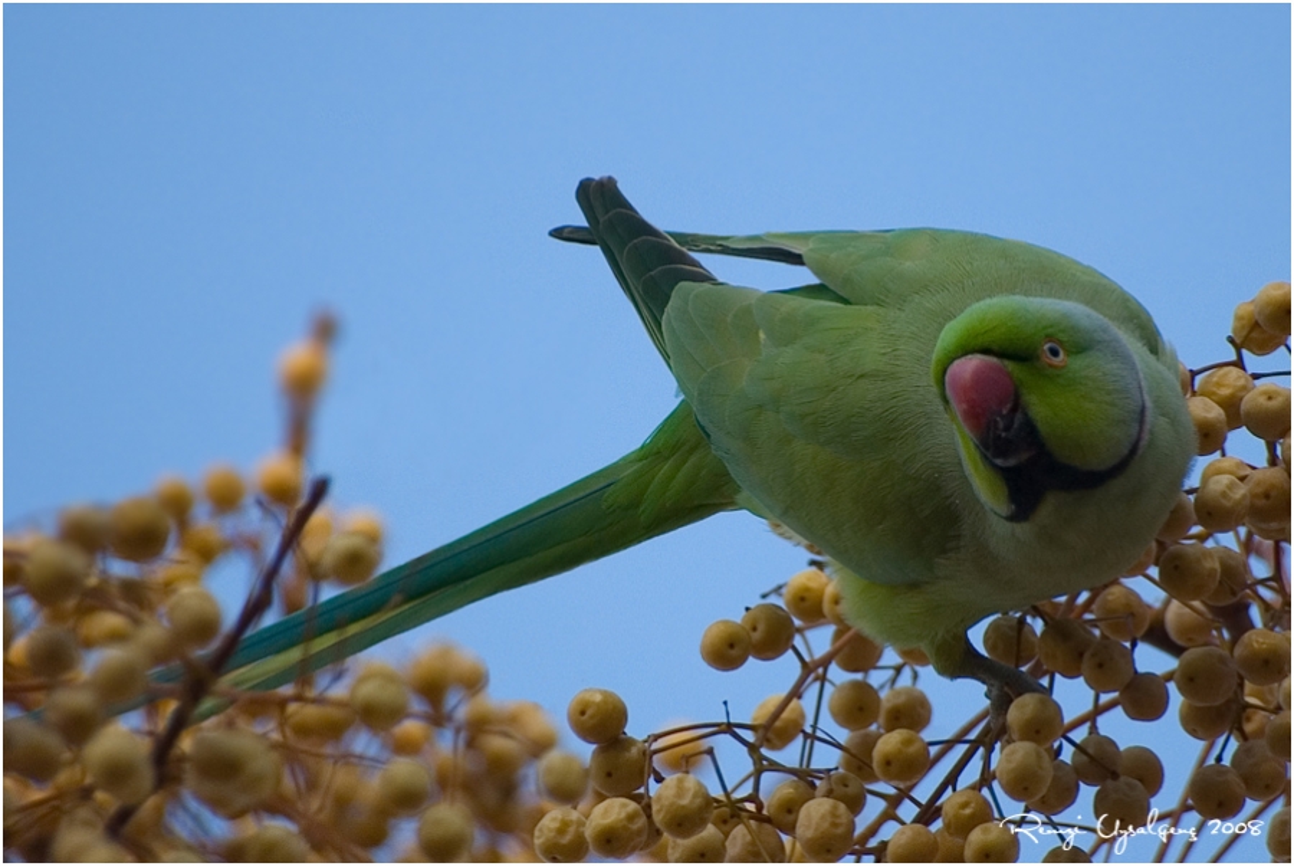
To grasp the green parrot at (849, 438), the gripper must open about 8.1 centimetres.
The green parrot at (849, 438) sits 39.0 centimetres from the camera.
